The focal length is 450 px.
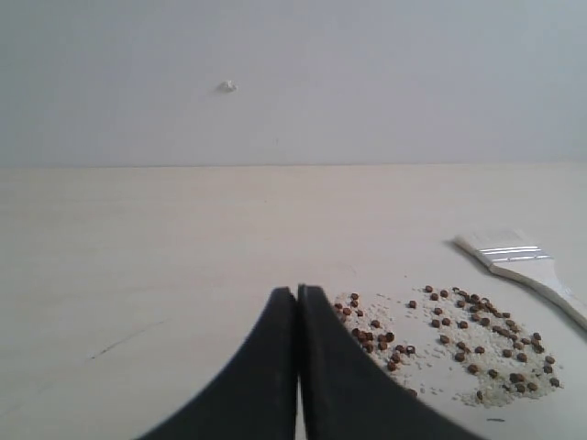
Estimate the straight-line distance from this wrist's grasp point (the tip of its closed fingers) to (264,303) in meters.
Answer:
0.330

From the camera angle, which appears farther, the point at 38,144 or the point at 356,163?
the point at 356,163

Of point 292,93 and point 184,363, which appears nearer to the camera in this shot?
point 184,363

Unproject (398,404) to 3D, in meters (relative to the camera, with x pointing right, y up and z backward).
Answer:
(0.015, -0.030, -0.066)

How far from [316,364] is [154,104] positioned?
2.073 feet

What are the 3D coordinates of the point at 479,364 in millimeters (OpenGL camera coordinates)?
(165, -145, -400)

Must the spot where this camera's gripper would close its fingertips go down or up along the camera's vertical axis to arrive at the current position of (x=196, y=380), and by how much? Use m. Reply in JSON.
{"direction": "down", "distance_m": 0.109}

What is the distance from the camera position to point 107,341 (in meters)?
0.377

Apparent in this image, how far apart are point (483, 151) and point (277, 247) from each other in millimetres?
553

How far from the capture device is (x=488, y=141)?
882 mm

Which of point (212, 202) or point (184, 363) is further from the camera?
point (212, 202)

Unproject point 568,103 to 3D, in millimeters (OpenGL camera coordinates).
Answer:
(543, 190, -897)

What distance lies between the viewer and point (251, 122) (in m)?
0.715

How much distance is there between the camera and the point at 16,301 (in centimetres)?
40.6

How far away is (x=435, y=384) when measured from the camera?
1.231ft

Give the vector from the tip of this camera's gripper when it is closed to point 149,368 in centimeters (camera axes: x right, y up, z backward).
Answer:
(-11.4, -10.1, -23.8)

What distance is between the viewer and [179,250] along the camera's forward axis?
504 mm

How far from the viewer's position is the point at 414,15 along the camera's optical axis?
70.9cm

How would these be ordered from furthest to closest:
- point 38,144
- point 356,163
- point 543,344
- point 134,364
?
point 356,163
point 38,144
point 543,344
point 134,364

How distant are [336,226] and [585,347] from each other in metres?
0.293

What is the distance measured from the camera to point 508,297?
0.496m

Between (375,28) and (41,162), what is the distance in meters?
0.531

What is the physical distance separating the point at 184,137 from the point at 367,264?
0.349 meters

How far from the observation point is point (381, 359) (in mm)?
392

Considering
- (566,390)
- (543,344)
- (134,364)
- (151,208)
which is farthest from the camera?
(151,208)

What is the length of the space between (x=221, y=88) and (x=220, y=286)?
0.335 meters

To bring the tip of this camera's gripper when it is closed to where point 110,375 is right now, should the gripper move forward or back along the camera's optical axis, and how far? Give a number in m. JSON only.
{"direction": "forward", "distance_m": 0.228}
